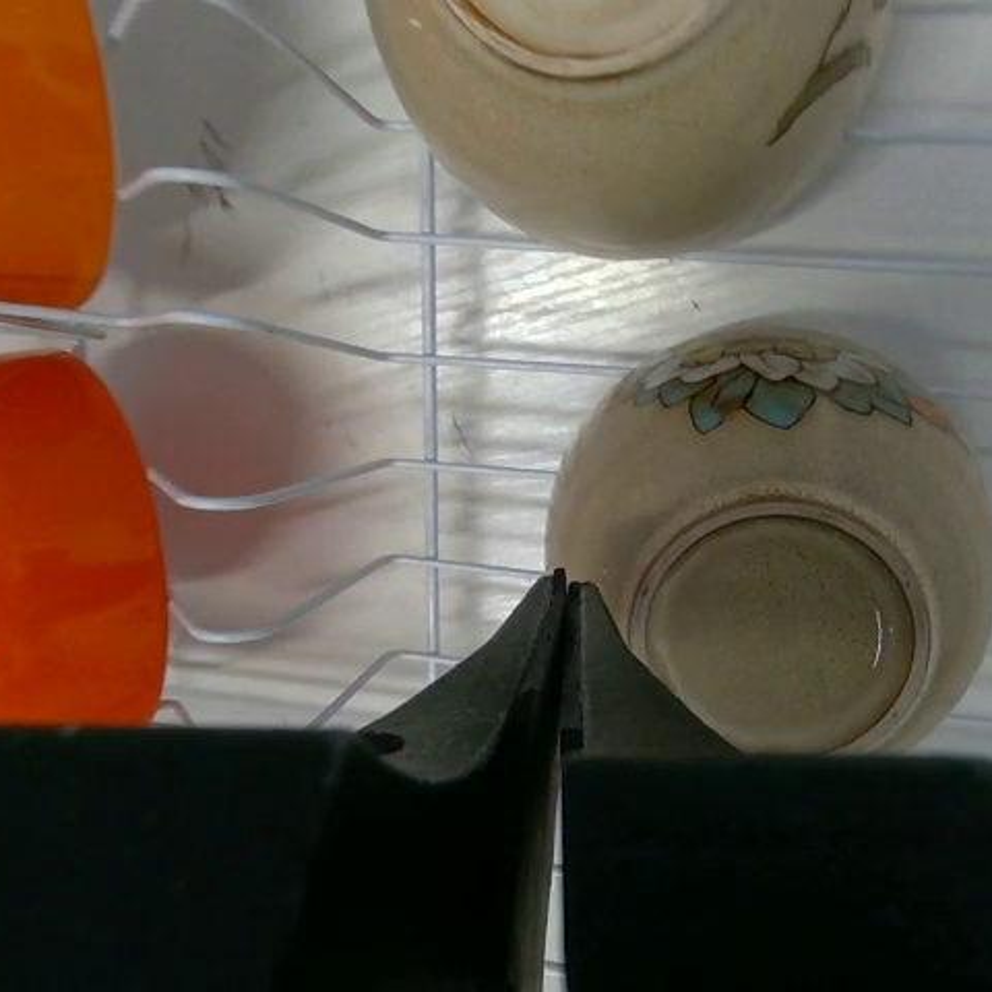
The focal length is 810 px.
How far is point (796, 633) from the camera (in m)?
0.154
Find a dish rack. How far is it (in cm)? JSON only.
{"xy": [472, 352], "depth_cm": 24.1}
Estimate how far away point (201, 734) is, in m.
0.034
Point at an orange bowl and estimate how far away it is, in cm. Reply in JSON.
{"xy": [54, 579], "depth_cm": 17.4}
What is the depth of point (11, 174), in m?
0.157
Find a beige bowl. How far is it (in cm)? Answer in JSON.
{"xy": [776, 515], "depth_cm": 14.9}
